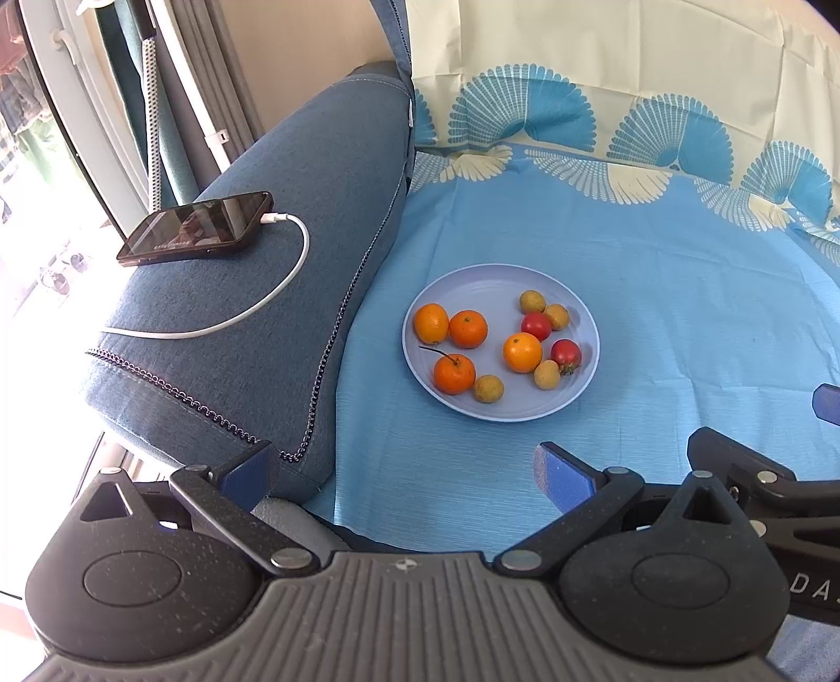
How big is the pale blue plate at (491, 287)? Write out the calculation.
Real span ≈ 19.8 cm
Edges: (402, 342), (599, 342)
Span in pixels = 599 − 402 = 197 px
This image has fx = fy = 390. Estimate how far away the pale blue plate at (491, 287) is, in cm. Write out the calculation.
Distance from the camera = focal length × real span ÷ span in pixels = 390 × 19.8 ÷ 197 = 39.2 cm
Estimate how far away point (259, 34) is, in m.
0.667
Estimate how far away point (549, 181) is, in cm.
56.7
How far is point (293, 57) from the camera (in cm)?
72.2
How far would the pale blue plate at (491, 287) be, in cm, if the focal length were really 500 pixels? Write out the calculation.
Distance from the camera = focal length × real span ÷ span in pixels = 500 × 19.8 ÷ 197 = 50.3 cm
